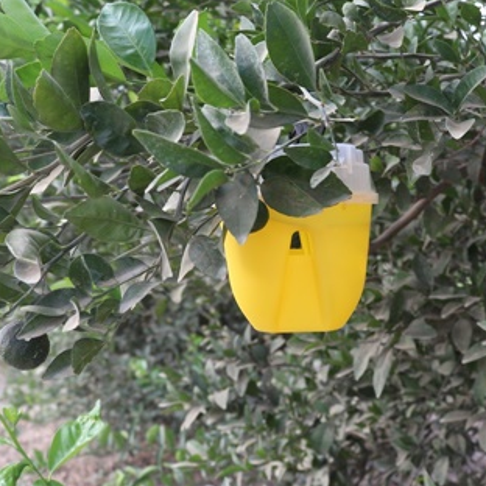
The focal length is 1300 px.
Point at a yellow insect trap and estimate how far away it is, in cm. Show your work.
Pixel: (307, 259)
Opposite edges: (254, 326), (371, 179)
Size in the image = sqrt((371 - 254)^2 + (326 - 179)^2) = 188 px
Physical size ≈ 17.2 cm
Depth = focal length * physical size / size in the image = 1300 * 17.2 / 188 = 118.9 cm
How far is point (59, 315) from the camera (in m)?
1.205
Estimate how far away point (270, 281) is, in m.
1.172
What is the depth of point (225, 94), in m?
1.047
